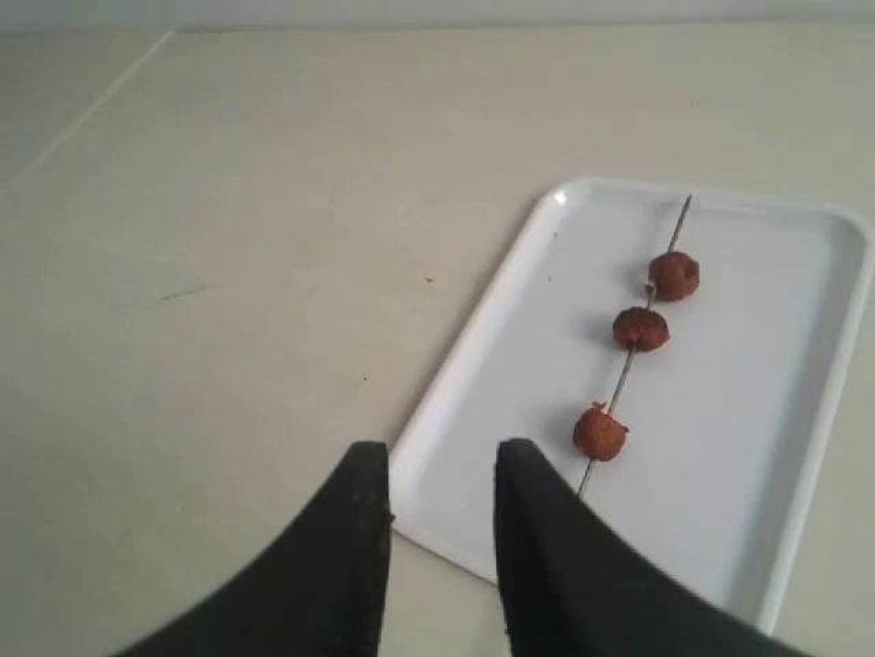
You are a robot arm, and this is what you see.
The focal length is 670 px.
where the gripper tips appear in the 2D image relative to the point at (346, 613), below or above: above
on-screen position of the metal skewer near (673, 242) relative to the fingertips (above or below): above
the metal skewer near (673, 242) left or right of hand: right
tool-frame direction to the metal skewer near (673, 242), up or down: down
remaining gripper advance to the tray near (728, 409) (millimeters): 192
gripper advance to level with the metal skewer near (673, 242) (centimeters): 28.7
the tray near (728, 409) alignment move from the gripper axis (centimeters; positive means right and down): [+14.5, +9.3]
